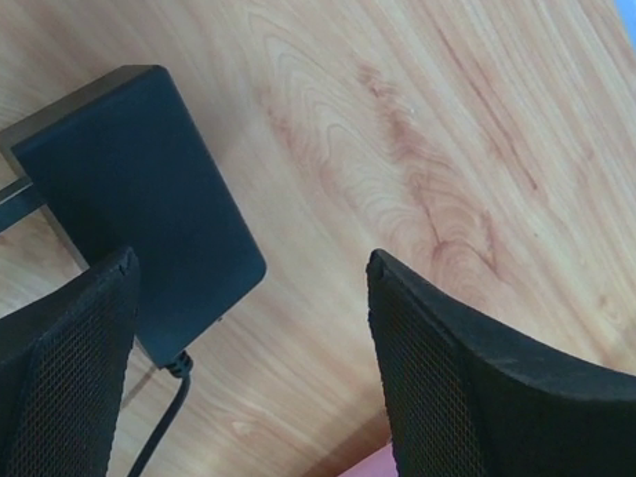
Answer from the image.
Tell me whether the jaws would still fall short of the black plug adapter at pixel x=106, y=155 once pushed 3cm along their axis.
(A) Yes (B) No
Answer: B
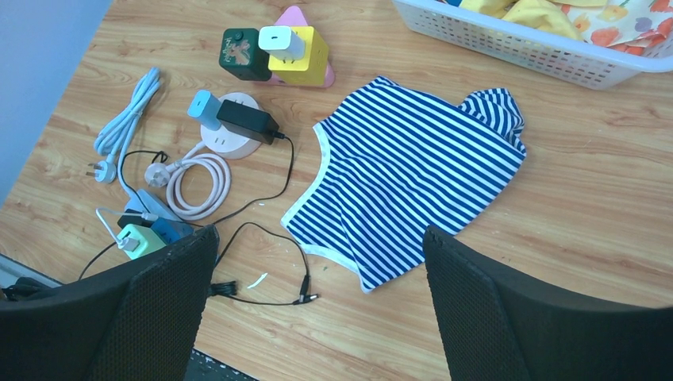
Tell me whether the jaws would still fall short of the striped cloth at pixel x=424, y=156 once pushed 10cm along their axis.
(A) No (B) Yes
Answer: B
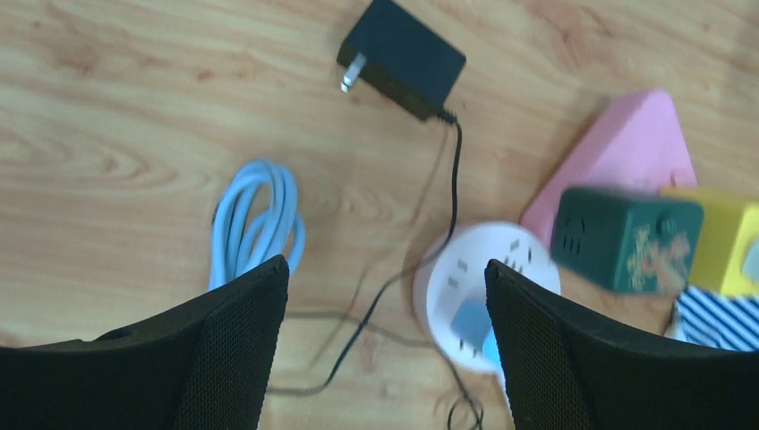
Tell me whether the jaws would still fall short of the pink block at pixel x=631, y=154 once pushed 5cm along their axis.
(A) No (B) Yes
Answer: B
